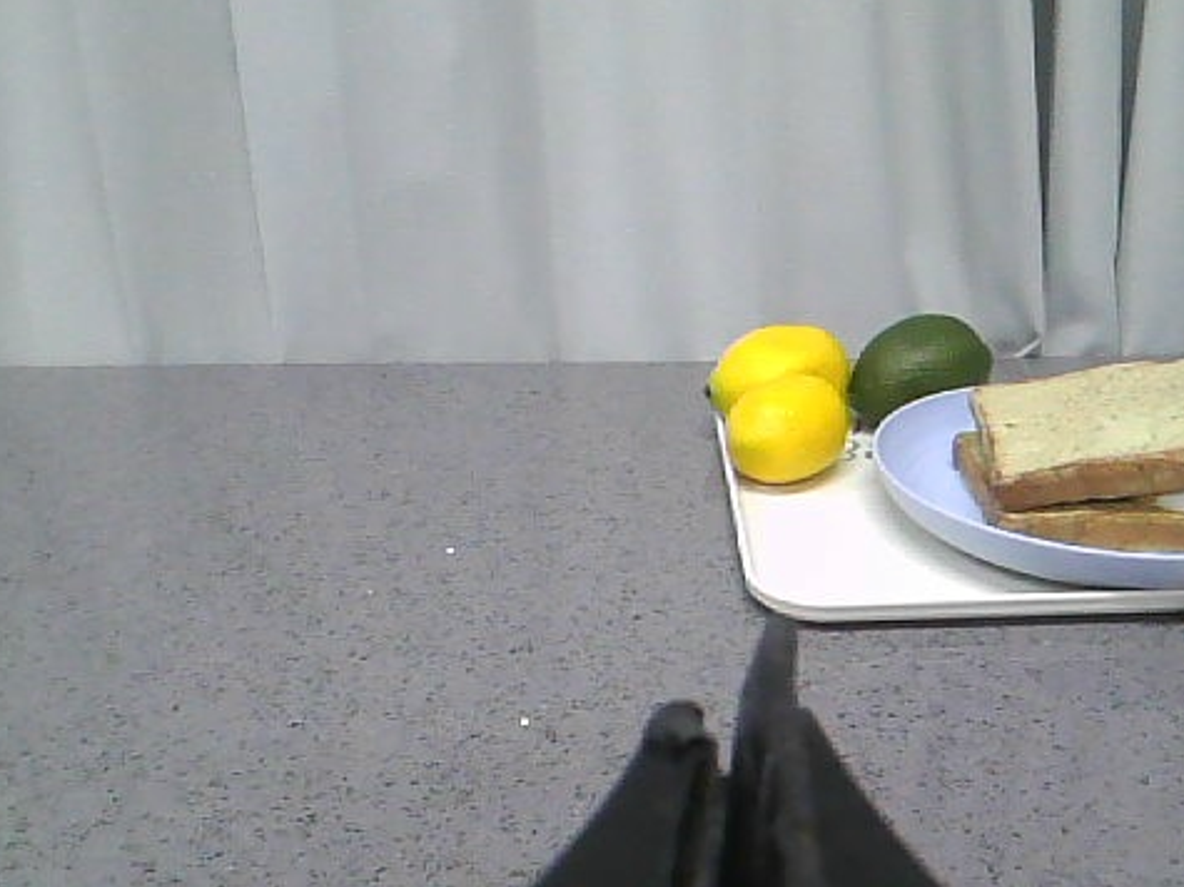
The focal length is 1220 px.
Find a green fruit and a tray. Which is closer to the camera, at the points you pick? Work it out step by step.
Green fruit: pixel (921, 362), depth ~ 70.0 cm
Tray: pixel (821, 541), depth ~ 60.3 cm
Comparison: 60.3 < 70.0
Answer: tray
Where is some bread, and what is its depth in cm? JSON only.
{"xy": [1125, 422], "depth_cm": 59.0}
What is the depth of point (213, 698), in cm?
47.6
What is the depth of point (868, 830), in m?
0.093
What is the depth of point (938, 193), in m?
0.823
